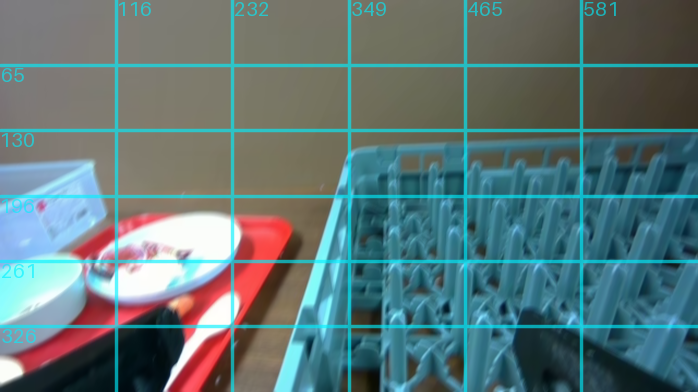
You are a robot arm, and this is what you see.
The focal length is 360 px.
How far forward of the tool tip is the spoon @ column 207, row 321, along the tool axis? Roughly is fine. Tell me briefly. 19 centimeters in the pointing direction.
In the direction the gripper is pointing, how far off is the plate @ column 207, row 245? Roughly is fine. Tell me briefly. 33 centimeters ahead.
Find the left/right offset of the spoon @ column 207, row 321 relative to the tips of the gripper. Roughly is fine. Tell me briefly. Best guess: 14 centimeters to the left.
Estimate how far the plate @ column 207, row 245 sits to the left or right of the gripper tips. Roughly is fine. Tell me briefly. Roughly 19 centimeters to the left.
